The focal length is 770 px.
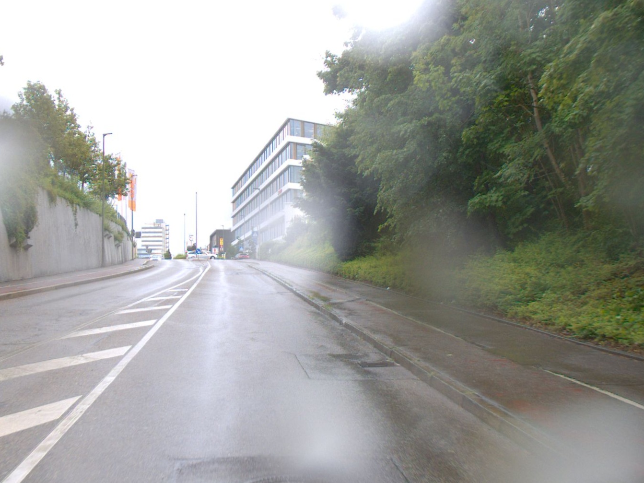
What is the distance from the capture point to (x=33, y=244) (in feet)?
102

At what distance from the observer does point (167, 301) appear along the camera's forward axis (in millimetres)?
21020

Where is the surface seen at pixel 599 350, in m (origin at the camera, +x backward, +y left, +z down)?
(-10.66, -3.73, 1.40)

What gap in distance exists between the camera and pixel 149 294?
78.9 ft

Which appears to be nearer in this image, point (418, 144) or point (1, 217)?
point (418, 144)

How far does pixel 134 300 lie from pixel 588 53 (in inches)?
592

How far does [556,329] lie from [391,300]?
7.68 m

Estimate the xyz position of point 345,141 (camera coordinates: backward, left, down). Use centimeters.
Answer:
(-3836, -114, -469)

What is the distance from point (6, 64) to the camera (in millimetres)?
25334

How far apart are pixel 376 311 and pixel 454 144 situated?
744 centimetres

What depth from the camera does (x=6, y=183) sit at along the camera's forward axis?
2896 centimetres

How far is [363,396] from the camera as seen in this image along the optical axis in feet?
26.6

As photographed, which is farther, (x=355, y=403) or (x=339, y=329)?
(x=339, y=329)

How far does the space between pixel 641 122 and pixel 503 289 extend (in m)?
6.79

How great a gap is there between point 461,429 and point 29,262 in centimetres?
2763

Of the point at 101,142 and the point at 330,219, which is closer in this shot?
the point at 330,219

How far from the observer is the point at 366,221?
37.6m

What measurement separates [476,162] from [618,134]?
12.6 metres

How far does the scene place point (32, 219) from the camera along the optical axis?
3113cm

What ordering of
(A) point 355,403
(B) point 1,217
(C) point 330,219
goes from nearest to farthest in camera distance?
(A) point 355,403
(B) point 1,217
(C) point 330,219

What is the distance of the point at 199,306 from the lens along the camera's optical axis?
19616mm

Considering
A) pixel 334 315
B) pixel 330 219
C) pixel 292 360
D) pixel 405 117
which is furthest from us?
pixel 330 219

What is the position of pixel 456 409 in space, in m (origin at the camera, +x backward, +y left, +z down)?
(-7.62, -1.31, 1.56)
